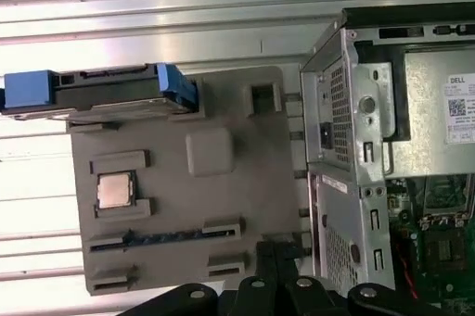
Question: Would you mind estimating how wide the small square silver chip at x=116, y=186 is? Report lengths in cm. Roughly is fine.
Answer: 3 cm

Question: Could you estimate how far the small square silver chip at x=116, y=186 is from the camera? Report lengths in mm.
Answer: 357 mm

